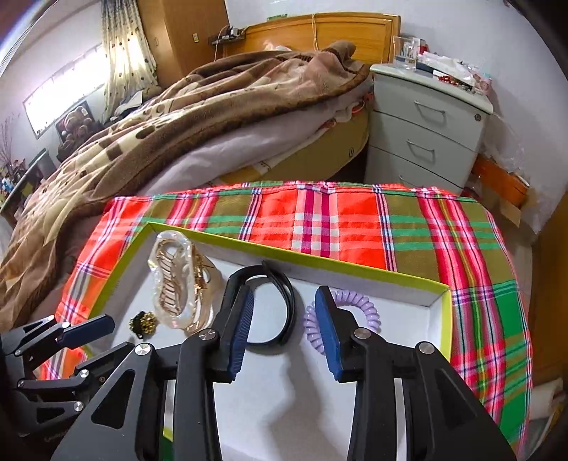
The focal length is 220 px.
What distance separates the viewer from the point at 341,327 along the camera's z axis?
0.270ft

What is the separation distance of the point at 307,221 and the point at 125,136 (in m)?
0.794

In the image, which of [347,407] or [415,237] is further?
[415,237]

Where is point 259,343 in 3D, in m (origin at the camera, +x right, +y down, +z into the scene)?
(-0.015, 0.070, 0.133)

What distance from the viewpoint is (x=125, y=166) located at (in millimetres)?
364

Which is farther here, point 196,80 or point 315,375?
point 196,80

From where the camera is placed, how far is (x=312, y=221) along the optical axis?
20.3 cm

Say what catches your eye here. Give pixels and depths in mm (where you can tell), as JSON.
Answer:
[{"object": "plaid cloth", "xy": [355, 227], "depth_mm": 195}, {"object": "black band", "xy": [273, 309]}, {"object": "lilac coil tie", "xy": [355, 309]}]

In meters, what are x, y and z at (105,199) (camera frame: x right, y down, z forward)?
(-0.369, -0.082, 0.341)

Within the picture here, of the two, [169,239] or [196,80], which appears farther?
[196,80]

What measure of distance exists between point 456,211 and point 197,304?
0.906 feet

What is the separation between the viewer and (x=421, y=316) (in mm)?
135

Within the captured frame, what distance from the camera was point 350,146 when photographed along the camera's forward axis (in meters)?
0.671

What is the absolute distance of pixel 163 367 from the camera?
6.2cm

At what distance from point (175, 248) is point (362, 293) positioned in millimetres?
154

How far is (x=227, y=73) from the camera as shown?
865mm

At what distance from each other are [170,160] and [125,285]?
304mm

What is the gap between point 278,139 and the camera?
0.466m
